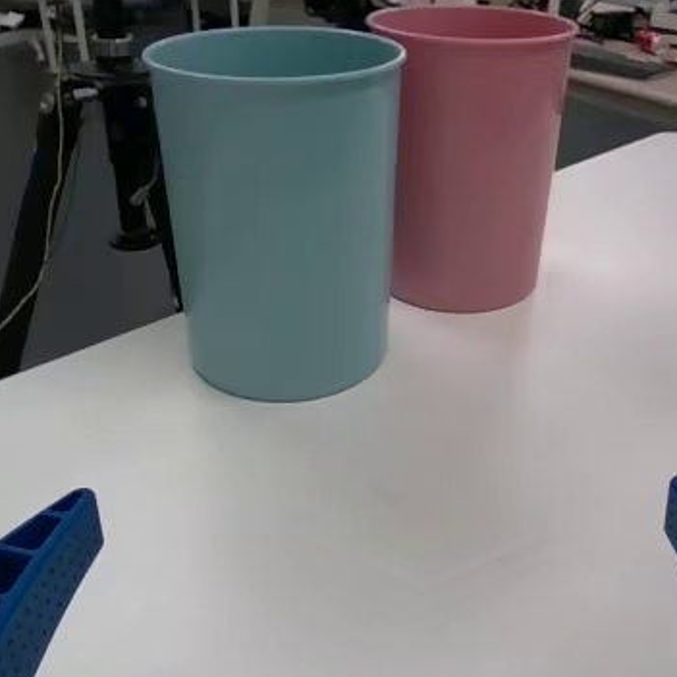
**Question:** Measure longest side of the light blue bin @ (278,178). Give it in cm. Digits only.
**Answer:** 26.7

